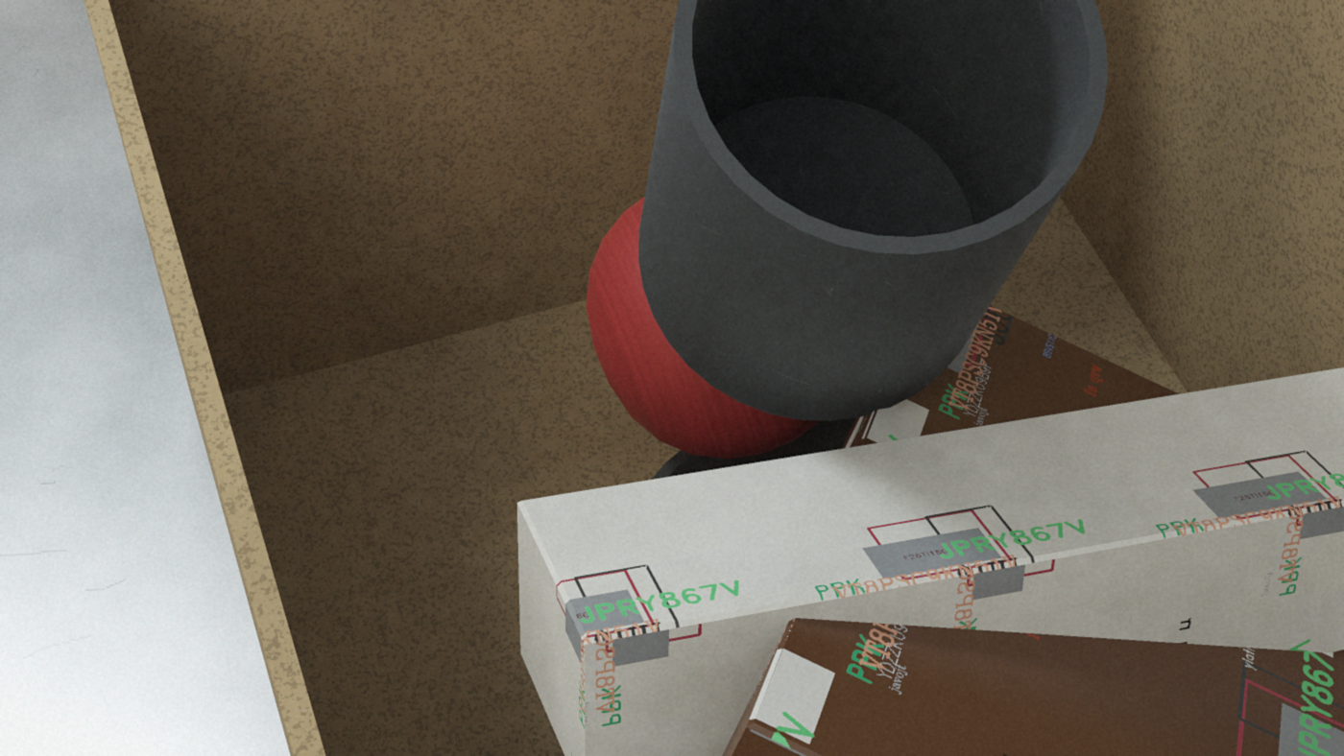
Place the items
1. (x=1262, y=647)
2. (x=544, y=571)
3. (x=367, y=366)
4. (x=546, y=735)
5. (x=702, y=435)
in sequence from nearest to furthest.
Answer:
(x=544, y=571) → (x=1262, y=647) → (x=702, y=435) → (x=546, y=735) → (x=367, y=366)

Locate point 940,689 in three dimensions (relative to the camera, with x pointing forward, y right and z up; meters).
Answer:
(0.383, 0.047, -0.054)

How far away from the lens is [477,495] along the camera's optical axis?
22.74 inches

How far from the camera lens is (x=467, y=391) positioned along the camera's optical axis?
600 millimetres

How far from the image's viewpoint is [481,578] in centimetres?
56.1

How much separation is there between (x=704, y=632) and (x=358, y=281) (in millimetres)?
234

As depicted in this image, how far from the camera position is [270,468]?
583mm

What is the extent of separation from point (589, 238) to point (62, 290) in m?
0.154

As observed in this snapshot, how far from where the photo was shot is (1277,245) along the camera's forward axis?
1.739 ft

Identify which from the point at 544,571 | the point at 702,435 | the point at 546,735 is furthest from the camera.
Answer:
the point at 546,735

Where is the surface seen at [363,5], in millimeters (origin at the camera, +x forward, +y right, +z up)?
(516, -72, 87)

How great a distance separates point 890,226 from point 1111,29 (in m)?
0.160

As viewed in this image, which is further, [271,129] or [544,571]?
[271,129]

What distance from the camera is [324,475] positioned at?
582 mm

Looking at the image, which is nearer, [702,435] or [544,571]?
[544,571]

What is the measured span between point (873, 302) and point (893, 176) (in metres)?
0.086

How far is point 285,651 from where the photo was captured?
350 mm

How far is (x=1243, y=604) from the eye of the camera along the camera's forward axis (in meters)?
0.418

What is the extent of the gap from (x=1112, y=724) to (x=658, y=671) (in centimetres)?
8.2

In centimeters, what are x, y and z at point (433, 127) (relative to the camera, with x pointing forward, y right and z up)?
(55.3, -6.0, 6.3)

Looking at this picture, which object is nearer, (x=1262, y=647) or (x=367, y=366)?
(x=1262, y=647)

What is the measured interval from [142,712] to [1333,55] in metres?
0.319

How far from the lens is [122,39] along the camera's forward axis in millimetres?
500
